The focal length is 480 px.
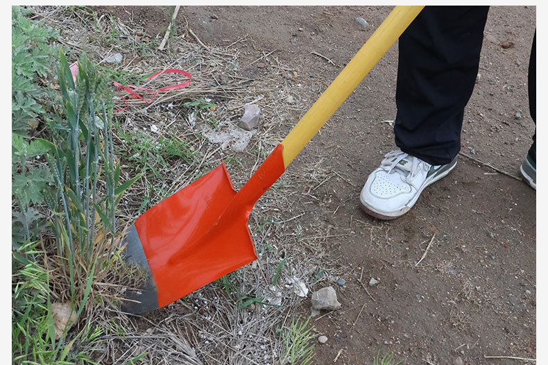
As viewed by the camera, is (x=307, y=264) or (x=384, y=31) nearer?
(x=384, y=31)

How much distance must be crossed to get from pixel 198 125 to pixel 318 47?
895mm

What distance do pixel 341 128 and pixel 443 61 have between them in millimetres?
632

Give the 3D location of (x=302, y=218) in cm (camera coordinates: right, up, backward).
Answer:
(11, -14, -184)

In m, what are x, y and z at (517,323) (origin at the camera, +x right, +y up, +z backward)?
(0.83, -0.48, -1.64)

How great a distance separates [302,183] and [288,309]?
1.88 ft

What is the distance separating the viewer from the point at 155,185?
1.81 m

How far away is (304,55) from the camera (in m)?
2.54

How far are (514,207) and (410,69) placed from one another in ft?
2.49

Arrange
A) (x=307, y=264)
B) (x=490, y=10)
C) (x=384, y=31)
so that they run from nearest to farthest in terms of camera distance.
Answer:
1. (x=384, y=31)
2. (x=307, y=264)
3. (x=490, y=10)

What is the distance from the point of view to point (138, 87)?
2107 mm

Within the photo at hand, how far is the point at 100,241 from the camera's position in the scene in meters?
1.37

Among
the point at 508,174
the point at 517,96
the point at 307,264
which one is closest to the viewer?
the point at 307,264

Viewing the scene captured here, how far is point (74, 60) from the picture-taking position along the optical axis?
210 cm

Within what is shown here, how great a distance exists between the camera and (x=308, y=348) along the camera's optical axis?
58.6 inches

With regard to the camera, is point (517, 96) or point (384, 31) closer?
point (384, 31)

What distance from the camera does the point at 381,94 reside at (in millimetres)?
2443

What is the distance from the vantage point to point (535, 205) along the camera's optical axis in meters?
2.02

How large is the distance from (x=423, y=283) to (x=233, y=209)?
0.74 metres

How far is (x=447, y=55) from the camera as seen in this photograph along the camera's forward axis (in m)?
1.67

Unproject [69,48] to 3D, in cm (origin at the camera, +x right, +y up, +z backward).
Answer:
(-91, 60, -214)

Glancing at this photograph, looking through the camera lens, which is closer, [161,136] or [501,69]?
[161,136]

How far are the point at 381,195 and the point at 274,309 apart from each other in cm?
62
